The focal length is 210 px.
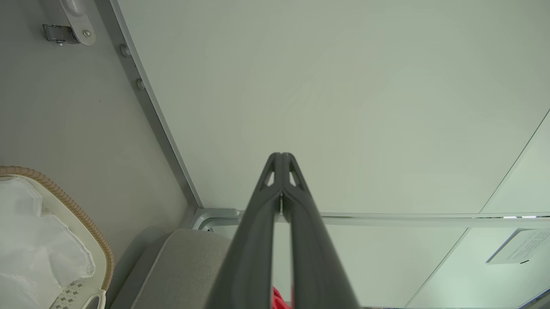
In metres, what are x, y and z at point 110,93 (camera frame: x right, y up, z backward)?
(-0.451, 0.145, -0.552)

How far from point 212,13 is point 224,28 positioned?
38 millimetres

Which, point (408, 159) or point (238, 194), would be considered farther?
point (238, 194)

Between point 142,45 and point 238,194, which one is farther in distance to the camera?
point 238,194

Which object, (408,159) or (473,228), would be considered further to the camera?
(473,228)

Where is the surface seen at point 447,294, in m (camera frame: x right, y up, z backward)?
(1.034, -0.896, -1.188)

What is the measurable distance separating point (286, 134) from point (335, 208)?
15.76 inches

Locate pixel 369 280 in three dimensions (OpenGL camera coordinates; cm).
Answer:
(53.9, -77.6, -117.1)

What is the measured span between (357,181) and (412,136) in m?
0.234

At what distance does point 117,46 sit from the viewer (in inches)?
22.51

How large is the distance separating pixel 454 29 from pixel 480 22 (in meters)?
0.052

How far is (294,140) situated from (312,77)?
0.681ft

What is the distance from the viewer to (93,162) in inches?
19.82

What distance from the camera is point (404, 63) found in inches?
19.40

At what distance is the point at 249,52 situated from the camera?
523 mm

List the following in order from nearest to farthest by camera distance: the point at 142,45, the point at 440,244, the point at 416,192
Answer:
1. the point at 142,45
2. the point at 416,192
3. the point at 440,244

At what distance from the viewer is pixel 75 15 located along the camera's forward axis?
38.6cm

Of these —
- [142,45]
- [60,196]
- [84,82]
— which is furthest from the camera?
[142,45]

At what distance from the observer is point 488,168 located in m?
0.639

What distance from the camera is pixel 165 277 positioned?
1.711 feet

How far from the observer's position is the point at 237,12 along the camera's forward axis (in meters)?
0.474

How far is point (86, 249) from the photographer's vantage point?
367 mm

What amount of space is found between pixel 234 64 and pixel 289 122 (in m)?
0.225
